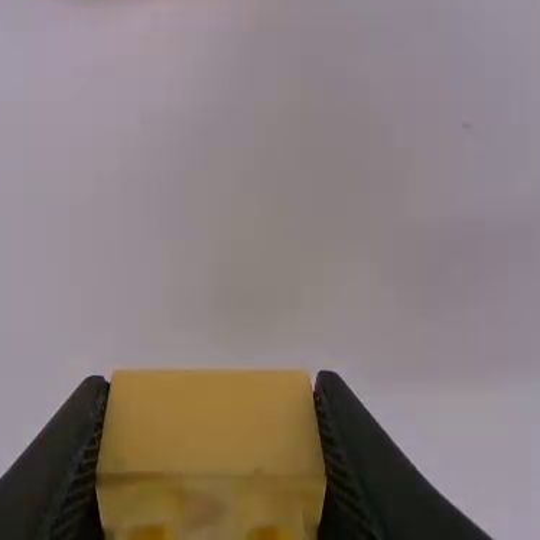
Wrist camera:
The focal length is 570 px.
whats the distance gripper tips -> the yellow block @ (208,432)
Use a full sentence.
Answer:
The Euclidean distance from the gripper fingertips to the yellow block @ (208,432) is 0.014m.
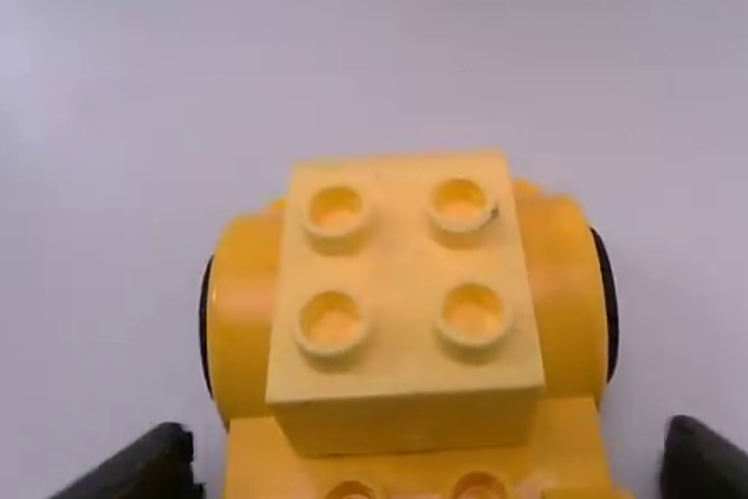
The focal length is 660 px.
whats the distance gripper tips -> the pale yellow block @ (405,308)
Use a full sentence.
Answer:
The Euclidean distance from the gripper fingertips to the pale yellow block @ (405,308) is 0.030m.
